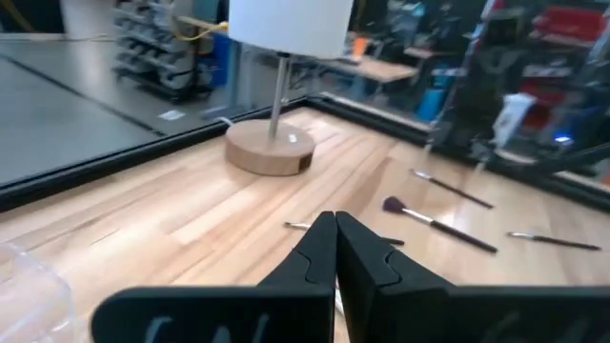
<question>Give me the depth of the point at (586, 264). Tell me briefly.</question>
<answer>39.7 centimetres, roughly.</answer>
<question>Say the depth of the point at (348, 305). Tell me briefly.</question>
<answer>Approximately 8.5 centimetres.</answer>
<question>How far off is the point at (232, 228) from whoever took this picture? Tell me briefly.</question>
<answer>The camera is 33.0 centimetres from the point at (232, 228).</answer>
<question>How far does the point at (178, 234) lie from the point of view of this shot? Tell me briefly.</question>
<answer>30.7 centimetres from the camera.</answer>
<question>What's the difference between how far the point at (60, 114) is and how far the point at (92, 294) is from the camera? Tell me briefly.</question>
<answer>208.7 centimetres, approximately.</answer>
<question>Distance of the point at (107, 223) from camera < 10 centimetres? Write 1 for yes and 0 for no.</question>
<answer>0</answer>
